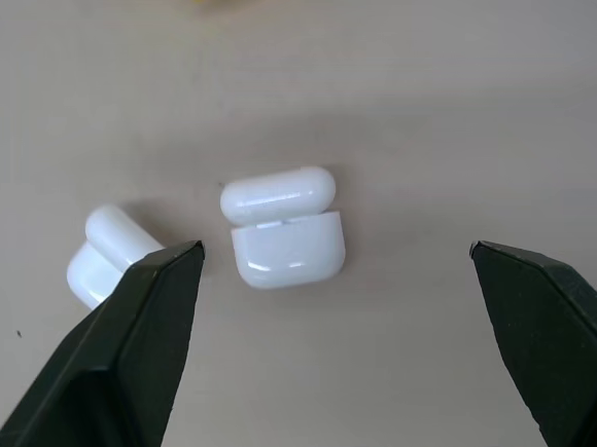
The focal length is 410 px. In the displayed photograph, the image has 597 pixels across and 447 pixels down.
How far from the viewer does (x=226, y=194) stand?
0.186 meters

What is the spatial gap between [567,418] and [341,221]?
0.439ft

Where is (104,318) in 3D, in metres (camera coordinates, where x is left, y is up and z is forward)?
(0.031, -0.015, 0.064)

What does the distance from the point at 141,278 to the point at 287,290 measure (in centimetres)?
12.4

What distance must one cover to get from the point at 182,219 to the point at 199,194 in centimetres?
1.5

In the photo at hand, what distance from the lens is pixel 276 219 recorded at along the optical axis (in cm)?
18.4

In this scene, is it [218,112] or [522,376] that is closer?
[522,376]

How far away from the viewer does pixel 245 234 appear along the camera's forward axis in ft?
0.606

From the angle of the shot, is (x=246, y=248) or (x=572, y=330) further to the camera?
(x=246, y=248)

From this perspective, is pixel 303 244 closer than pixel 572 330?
No

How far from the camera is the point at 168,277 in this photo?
0.075 metres

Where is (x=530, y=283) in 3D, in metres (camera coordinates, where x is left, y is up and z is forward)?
(-0.046, -0.012, 0.079)

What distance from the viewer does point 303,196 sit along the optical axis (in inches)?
7.13

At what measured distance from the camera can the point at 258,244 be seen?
0.184 metres

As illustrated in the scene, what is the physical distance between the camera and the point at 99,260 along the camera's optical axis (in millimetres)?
180

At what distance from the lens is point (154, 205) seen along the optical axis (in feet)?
0.660

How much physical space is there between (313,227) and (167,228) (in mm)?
73

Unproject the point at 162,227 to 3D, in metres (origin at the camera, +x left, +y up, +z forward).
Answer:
(0.067, -0.002, 0.201)

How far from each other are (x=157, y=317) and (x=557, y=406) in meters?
0.071

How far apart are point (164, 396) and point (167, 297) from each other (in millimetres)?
17

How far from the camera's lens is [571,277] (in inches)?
2.88
